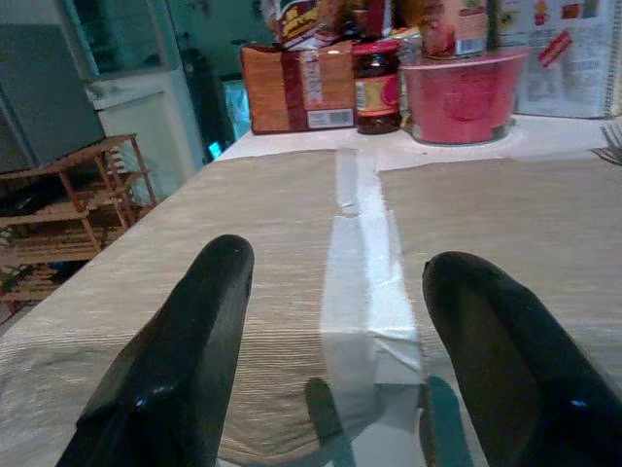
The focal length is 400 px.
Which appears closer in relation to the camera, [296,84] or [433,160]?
[433,160]

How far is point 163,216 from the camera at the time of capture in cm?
34.2

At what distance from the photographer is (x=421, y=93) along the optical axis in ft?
1.383

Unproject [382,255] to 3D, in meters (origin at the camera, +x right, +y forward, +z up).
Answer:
(0.041, 0.235, -0.014)

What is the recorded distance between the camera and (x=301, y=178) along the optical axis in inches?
15.29

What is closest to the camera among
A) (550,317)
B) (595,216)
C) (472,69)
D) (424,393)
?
(550,317)

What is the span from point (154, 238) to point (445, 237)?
0.699ft

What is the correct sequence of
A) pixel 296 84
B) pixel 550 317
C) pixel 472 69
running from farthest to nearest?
1. pixel 296 84
2. pixel 472 69
3. pixel 550 317

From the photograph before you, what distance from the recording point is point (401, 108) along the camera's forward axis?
1.672ft

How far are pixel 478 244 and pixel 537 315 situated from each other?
0.174 m

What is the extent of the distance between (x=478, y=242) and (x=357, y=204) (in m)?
0.103

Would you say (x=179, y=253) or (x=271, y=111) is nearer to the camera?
(x=179, y=253)

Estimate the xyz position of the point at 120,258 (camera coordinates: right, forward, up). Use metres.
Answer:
(-0.137, 0.277, -0.019)

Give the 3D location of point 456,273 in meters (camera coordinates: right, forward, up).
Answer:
(0.033, 0.090, -0.010)

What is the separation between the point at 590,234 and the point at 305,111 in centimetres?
42.7

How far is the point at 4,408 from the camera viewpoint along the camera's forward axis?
0.222 m

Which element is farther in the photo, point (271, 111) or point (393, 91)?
point (271, 111)

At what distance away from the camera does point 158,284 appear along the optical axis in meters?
0.239

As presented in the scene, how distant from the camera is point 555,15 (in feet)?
1.397

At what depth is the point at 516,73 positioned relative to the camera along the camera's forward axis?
15.59 inches

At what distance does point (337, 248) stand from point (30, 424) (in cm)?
20.9

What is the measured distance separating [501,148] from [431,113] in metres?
0.081

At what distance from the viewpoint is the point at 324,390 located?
192 millimetres
